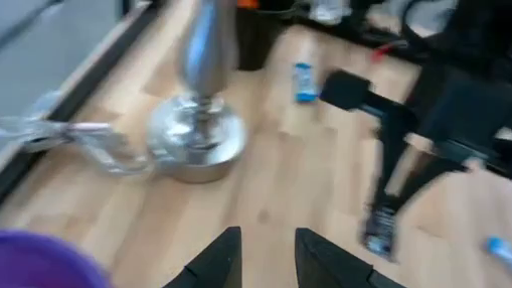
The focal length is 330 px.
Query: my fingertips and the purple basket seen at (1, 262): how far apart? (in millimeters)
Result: 231 millimeters
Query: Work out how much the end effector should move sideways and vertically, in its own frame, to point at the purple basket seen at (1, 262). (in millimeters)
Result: left: 187 millimeters, then down: 80 millimeters
